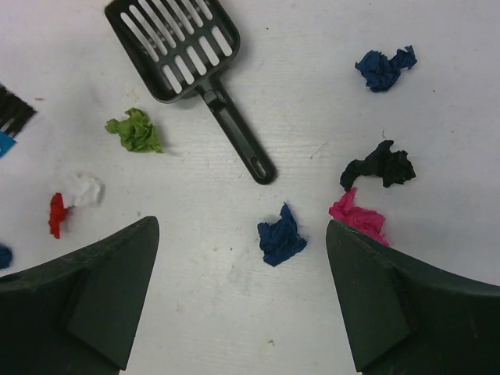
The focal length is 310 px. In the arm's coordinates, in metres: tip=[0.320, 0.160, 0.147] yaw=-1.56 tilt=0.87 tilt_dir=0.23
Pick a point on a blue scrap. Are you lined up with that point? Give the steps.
Blue scrap: at (280, 233)
Spot straight below the gripper: (282, 203)
Gap right in the picture ≈ 0.002 m
Gap up in the picture ≈ -0.026 m
Picture right, in the arm's axes = (cos(yaw), sin(yaw)) = (cos(-1.56), sin(-1.56)) = (0.011, -1.000)
Picture up, in the arm's axes = (-sin(yaw), cos(yaw)) = (1.000, 0.011)
Move = gap right × picture right + gap up × picture up = 0.002 × (0.011, -1.000) + (-0.026) × (1.000, 0.011) = (-0.026, -0.002) m
New position = tip + move = (0.320, 0.160) + (-0.026, -0.002) = (0.294, 0.158) m
Distance to move = √((-0.026)² + (-0.002)²) = 0.026 m
Lined up (within 0.02 m)? 0.026 ≥ 0.02, so no
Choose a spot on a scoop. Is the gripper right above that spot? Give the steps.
Scoop: at (176, 43)
Spot straight below the gripper: (282, 203)
Gap right in the picture ≈ -0.108 m
Gap up in the picture ≈ 0.160 m
Picture right, in the arm's axes = (cos(yaw), sin(yaw)) = (cos(-1.56), sin(-1.56)) = (0.011, -1.000)
Picture up, in the arm's axes = (-sin(yaw), cos(yaw)) = (1.000, 0.011)
Move = gap right × picture right + gap up × picture up = -0.108 × (0.011, -1.000) + 0.160 × (1.000, 0.011) = (0.159, 0.110) m
New position = tip + move = (0.320, 0.160) + (0.159, 0.110) = (0.479, 0.270) m
Distance to move = √(0.159² + 0.110²) = 0.193 m
Lined up (within 0.02 m)? 0.193 ≥ 0.02, so no
